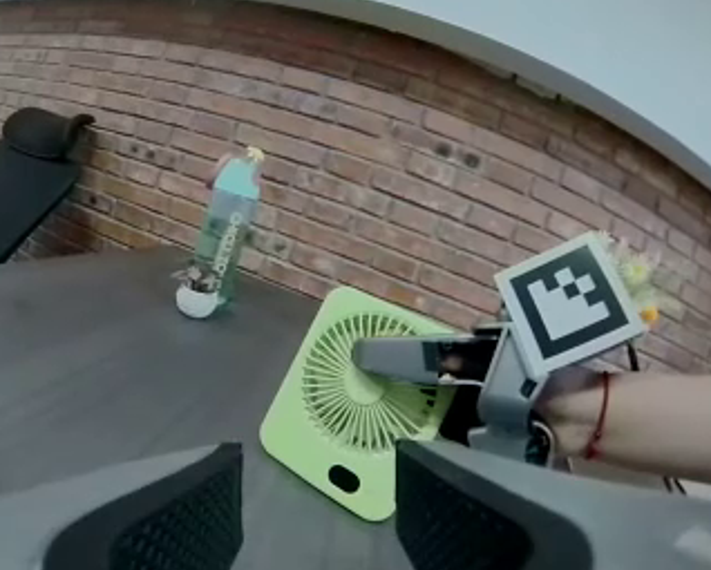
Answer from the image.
I'd like the distance from the camera to point <358, 524>. Roughly is fine. -> 24 centimetres
So how far away from us is point <363, 372> in this picture? Roughly is fine. -> 27 centimetres
If you stretched a string from point <363, 372> straight to point <168, 280>, how long would it be? Roughly is fine. -> 48 centimetres
Please identify which of point <168, 280> and point <141, 146> is nearest the camera. -> point <168, 280>
depth from camera for point <81, 159>
Roughly is fine. -> 81 centimetres
how far away is point <571, 441> from the camera in this shot
Roughly is fine. -> 18 centimetres
